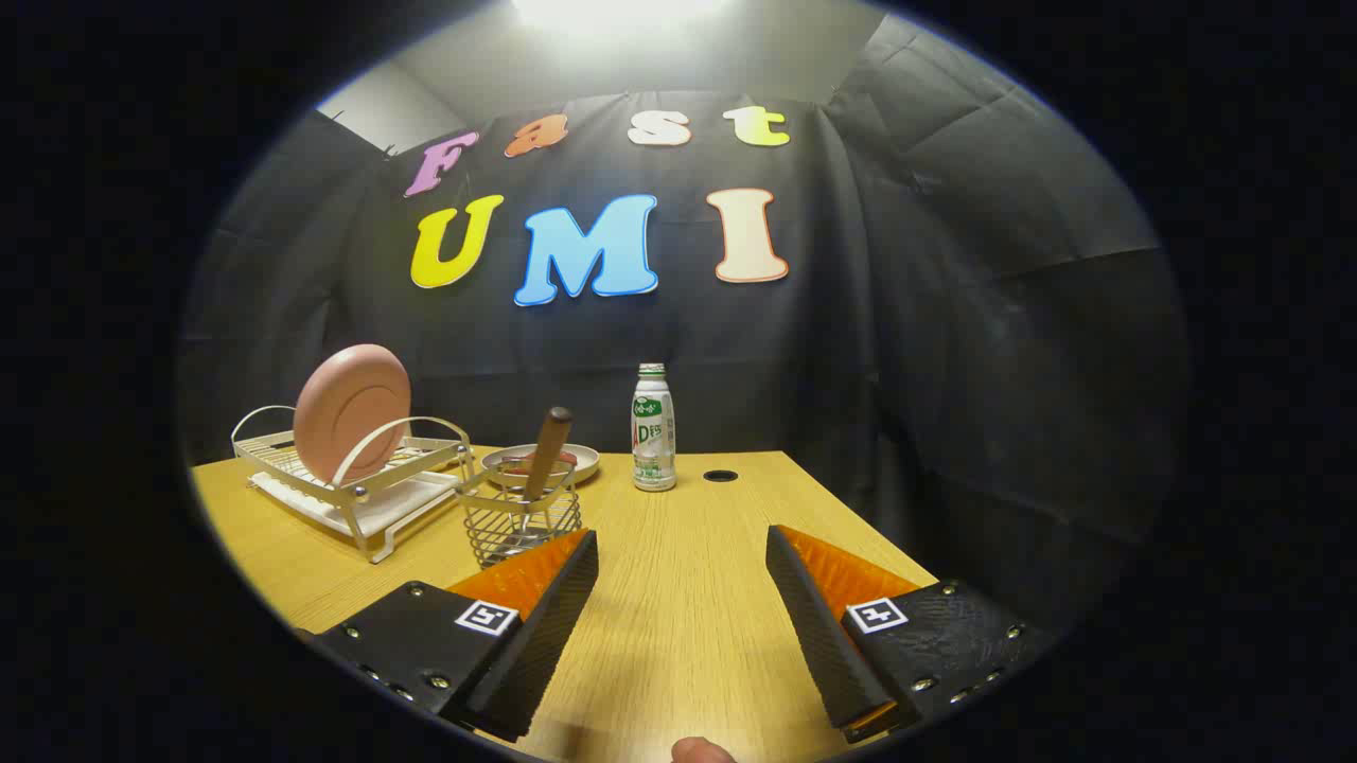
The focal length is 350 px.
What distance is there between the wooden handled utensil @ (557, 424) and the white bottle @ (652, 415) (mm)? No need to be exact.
302 millimeters.
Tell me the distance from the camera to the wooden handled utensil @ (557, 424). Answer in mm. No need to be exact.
168 millimeters.
